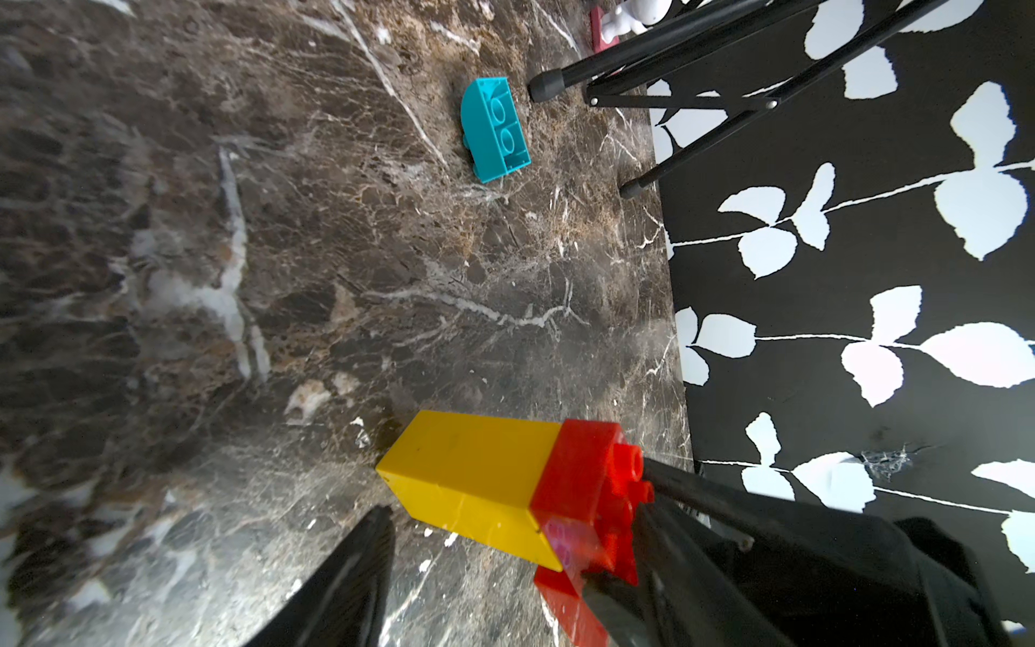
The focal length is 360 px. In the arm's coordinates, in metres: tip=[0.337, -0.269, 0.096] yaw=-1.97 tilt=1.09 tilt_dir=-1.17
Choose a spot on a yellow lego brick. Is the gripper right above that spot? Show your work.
Yellow lego brick: pixel (461, 468)
Where the gripper would land: (344, 481)
Gap right in the image ≈ 0.014 m
Gap up in the image ≈ 0.007 m
Image right, in the arm's axes = (cos(yaw), sin(yaw)) = (cos(-1.97), sin(-1.97)) = (-0.389, -0.921)
Image up, in the arm's axes = (-sin(yaw), cos(yaw)) = (0.921, -0.389)
Move = gap right × image right + gap up × image up = 0.014 × (-0.389, -0.921) + 0.007 × (0.921, -0.389) = (0.001, -0.016) m
New position = tip + move = (0.337, -0.269) + (0.001, -0.016) = (0.338, -0.285) m
Distance to move = √(0.001² + (-0.016)²) = 0.016 m
Lined up (within 0.02 m)? 0.016 < 0.02, so yes
